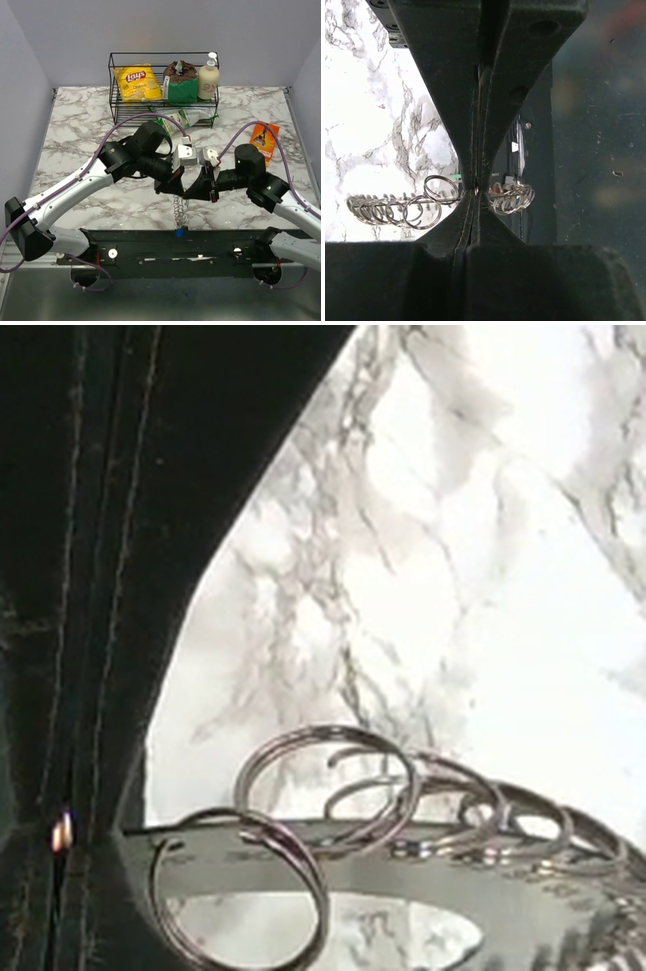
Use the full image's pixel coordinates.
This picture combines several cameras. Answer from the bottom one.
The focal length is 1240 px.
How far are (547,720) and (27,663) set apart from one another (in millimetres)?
300

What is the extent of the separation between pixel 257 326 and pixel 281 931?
300 millimetres

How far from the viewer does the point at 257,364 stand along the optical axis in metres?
0.090

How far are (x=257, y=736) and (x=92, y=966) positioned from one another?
304 mm

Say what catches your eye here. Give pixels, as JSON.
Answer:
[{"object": "keyring", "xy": [427, 875]}]

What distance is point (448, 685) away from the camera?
40.4 centimetres

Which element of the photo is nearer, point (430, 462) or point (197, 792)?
point (197, 792)

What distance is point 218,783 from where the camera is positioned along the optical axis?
392mm

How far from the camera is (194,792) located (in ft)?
1.285

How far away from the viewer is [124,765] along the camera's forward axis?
125 millimetres

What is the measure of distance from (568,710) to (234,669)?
106mm

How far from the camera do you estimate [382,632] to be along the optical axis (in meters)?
0.415

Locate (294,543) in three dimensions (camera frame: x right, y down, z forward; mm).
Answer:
(-11, -36, 435)

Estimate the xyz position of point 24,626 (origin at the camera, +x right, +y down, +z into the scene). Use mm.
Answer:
(-27, -2, 107)

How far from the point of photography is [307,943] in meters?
0.359

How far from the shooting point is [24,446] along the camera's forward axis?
92mm
